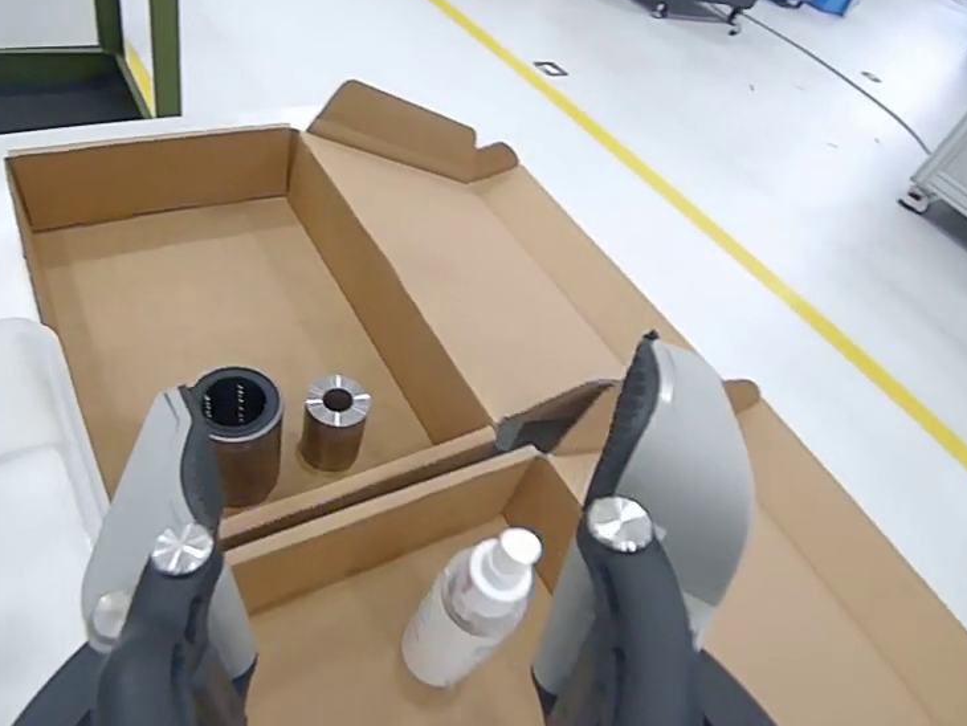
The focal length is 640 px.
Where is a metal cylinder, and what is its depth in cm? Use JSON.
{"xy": [335, 406], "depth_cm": 38.8}
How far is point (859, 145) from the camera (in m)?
2.801
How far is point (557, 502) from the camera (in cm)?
36.1
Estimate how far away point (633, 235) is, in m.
1.782
